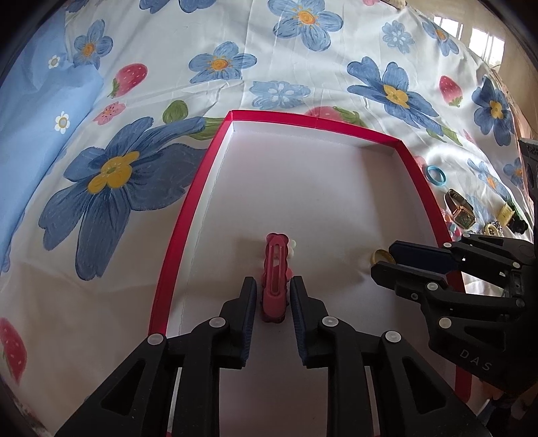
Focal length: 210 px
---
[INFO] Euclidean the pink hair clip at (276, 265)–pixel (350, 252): 0.06 metres
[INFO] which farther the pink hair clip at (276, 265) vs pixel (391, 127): pixel (391, 127)
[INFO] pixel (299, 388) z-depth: 0.10 metres
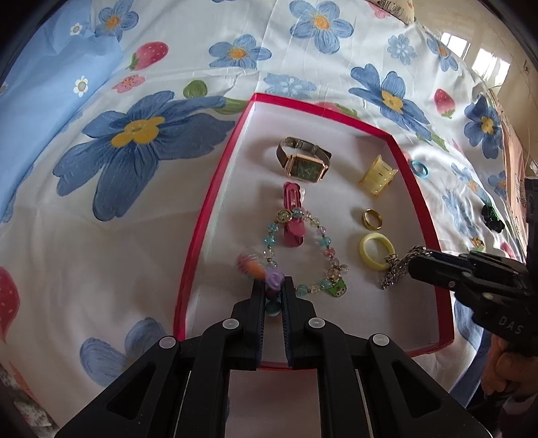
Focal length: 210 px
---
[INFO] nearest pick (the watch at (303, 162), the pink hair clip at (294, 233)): the pink hair clip
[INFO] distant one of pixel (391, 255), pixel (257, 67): pixel (257, 67)
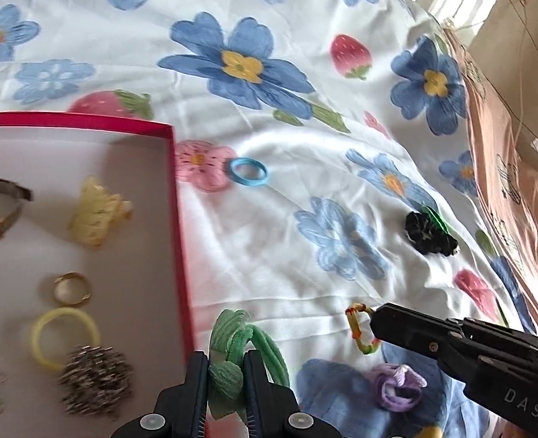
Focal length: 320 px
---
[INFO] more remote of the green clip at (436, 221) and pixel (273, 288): the green clip at (436, 221)
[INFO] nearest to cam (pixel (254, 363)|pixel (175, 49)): pixel (254, 363)
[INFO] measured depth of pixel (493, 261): 0.58 metres
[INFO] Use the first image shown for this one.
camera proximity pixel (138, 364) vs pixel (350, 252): pixel (138, 364)
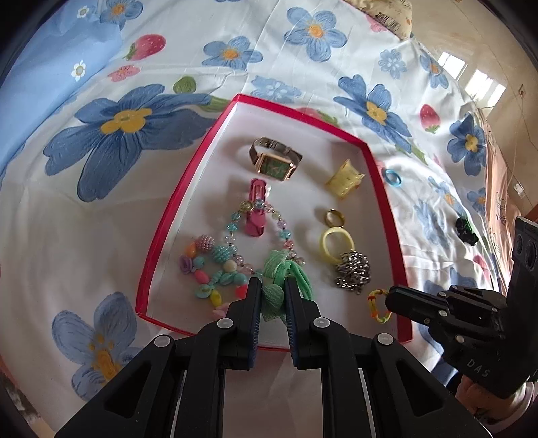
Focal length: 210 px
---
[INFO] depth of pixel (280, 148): 0.24 metres
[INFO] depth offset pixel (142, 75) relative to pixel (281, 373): 0.17 metres
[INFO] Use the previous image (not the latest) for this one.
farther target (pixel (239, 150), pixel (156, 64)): pixel (156, 64)
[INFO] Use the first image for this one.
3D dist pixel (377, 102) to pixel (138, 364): 0.52 metres
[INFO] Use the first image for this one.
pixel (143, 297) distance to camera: 0.13 metres
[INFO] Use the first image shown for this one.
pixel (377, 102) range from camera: 0.34 metres
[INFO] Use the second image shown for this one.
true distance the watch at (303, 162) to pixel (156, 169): 0.15 metres
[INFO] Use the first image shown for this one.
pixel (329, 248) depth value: 0.15 metres
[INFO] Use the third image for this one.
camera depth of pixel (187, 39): 0.49 metres
